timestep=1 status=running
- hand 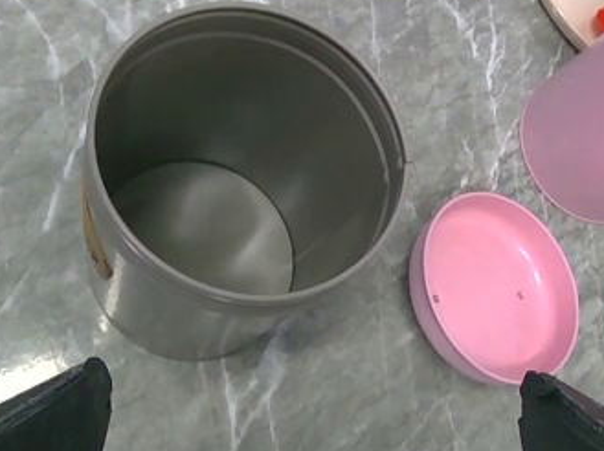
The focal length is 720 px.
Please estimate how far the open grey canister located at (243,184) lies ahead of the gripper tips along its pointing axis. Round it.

21 cm.

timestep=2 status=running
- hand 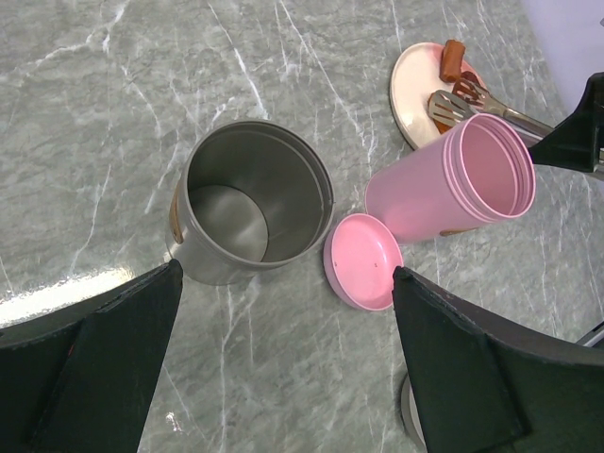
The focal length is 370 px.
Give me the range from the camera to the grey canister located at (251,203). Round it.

41 cm.

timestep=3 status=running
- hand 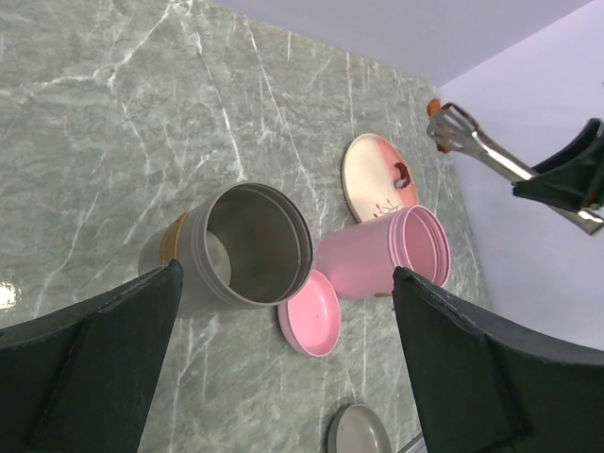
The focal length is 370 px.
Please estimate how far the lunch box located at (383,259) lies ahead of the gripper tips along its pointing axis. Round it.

18 cm.

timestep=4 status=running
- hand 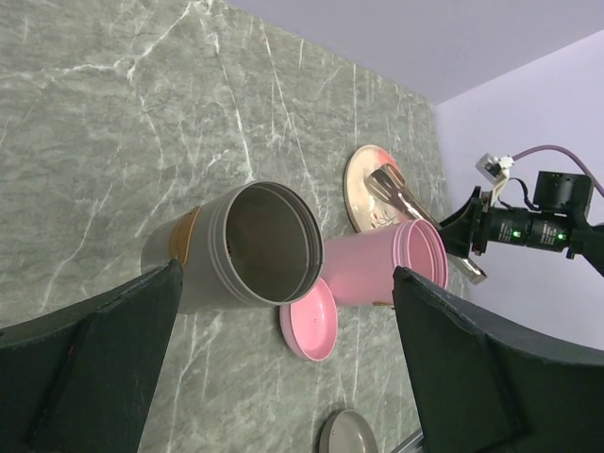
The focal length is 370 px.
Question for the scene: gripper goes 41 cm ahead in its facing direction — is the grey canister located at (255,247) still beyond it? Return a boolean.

False

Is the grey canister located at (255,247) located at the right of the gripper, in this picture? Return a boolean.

False

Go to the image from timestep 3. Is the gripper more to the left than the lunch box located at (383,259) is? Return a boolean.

True

